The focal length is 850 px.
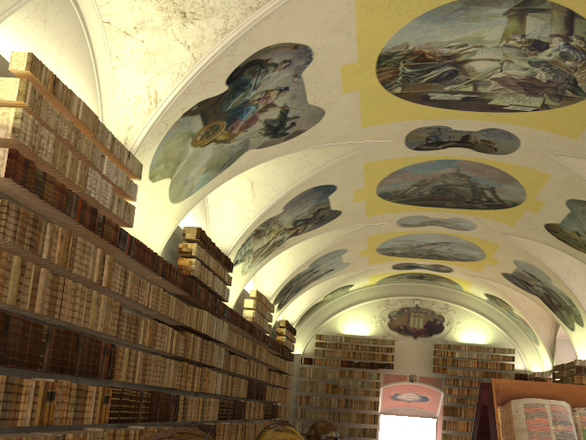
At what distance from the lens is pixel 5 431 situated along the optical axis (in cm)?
971

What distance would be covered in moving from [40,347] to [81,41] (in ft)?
14.4

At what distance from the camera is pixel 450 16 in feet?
40.8

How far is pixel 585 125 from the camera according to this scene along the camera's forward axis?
1557cm

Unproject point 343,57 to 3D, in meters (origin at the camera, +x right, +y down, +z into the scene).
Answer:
(0.81, -2.56, 13.44)

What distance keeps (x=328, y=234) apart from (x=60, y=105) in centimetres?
1735

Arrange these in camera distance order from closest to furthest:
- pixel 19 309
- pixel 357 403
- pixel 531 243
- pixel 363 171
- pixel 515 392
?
pixel 515 392
pixel 19 309
pixel 363 171
pixel 531 243
pixel 357 403

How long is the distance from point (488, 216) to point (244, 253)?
24.0ft

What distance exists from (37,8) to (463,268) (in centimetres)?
2431

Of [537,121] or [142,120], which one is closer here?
[142,120]

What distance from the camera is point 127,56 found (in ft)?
38.7

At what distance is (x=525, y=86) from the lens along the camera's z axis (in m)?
14.7

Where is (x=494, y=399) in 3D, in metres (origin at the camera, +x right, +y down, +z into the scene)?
(1.44, 1.28, 5.97)

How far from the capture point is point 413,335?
120 ft

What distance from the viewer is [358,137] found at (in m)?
17.3

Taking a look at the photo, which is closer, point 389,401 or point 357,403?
point 357,403

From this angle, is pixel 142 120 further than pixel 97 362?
Yes

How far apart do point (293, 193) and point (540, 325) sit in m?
18.1

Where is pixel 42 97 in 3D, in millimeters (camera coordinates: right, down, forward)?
(-2481, -1218, 8582)

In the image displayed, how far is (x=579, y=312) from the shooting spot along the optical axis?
26991 mm

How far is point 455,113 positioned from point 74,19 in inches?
316

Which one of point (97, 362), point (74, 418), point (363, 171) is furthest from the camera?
point (363, 171)

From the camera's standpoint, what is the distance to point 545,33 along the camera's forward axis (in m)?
12.7
